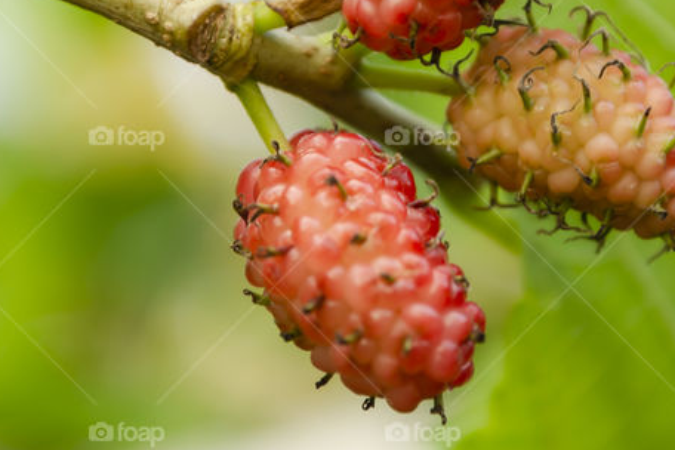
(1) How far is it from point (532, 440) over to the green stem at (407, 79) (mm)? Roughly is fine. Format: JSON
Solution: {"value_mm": 40}
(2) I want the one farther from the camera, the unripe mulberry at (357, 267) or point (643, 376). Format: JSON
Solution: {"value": "point (643, 376)"}
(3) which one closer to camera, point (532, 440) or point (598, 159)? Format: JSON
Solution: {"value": "point (598, 159)"}
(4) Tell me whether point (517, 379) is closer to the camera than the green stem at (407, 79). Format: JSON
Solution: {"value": false}
